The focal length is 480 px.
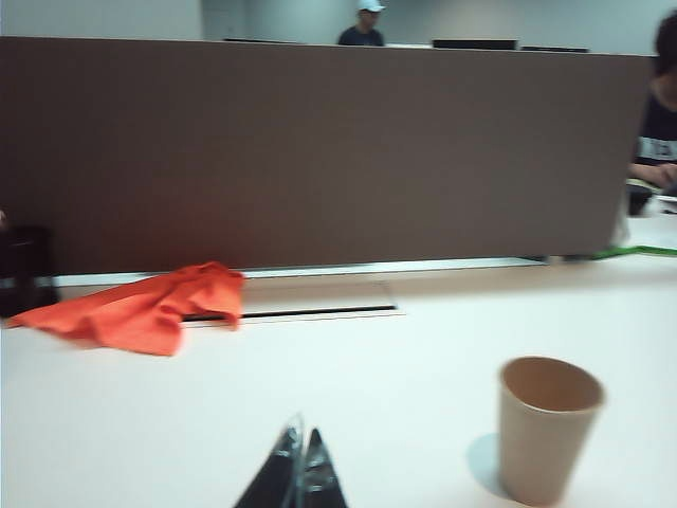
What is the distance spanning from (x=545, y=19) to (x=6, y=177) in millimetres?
3848

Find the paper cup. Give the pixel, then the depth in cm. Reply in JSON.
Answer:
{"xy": [545, 425], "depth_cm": 32.6}

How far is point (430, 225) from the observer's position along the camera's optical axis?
0.772 m

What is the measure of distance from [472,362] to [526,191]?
13.75 inches

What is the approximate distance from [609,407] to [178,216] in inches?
23.36

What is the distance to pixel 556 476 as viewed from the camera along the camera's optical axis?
1.135 feet

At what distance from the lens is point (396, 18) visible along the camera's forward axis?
364.0cm

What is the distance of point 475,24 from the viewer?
362.8 cm

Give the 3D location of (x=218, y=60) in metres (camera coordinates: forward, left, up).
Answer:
(0.631, 0.169, 0.254)

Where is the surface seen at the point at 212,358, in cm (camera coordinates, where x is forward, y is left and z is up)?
(55.0, 15.5, -11.8)

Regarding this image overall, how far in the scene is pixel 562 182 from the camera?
77.7 centimetres

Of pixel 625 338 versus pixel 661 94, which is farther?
pixel 661 94

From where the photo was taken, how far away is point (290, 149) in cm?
69.0

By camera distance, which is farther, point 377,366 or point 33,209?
point 33,209

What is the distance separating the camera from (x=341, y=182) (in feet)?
2.364

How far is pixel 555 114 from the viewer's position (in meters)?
0.730

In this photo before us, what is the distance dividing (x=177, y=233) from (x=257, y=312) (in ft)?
0.589

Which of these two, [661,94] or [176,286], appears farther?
[661,94]
